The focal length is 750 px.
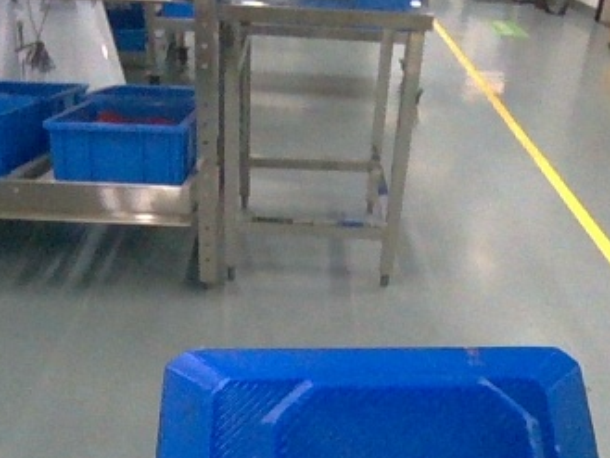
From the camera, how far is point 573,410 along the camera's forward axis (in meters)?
0.071

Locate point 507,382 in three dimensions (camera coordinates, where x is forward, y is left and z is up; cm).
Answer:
(7.0, -1.9, -1.5)

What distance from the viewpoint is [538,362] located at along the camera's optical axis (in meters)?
0.073

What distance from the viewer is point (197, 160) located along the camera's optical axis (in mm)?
2052

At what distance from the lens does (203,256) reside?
2162 mm

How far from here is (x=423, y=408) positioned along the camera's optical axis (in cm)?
6.7

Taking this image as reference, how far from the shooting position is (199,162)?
2.042m

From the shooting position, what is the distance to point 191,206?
6.483 feet

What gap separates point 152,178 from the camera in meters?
1.959

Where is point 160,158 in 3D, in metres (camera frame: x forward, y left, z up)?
(1.940, 0.366, 0.174)

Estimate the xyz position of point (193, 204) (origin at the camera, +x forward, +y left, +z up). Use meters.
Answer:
(2.004, 0.293, 0.059)

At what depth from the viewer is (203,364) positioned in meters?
0.072
